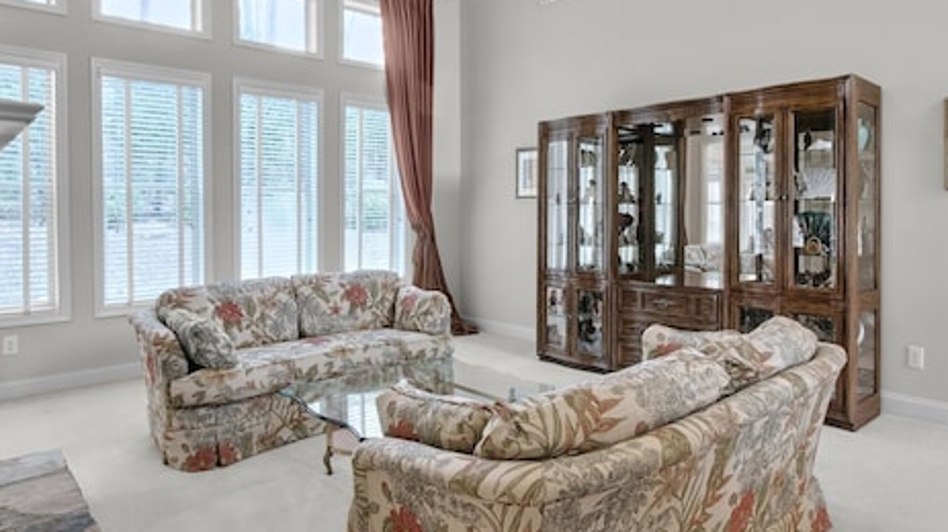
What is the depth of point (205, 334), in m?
3.360
